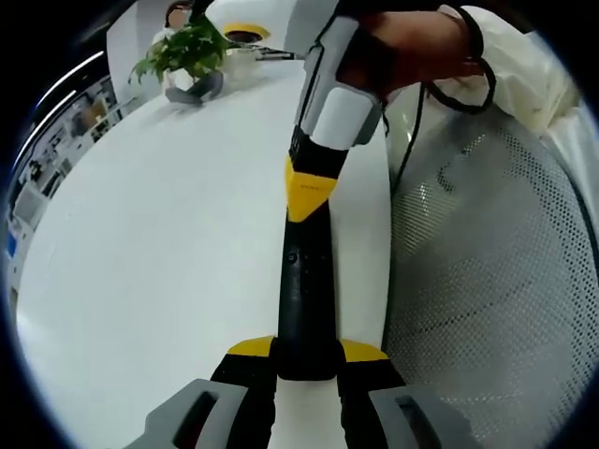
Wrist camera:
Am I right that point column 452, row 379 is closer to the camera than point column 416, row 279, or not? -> yes
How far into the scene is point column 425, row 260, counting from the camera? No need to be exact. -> 6 inches
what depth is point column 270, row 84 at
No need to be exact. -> 18 inches
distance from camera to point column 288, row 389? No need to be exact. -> 4 inches
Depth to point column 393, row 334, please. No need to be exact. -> 6 inches
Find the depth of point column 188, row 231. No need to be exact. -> 7 inches
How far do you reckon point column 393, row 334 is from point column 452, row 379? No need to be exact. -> 3 inches
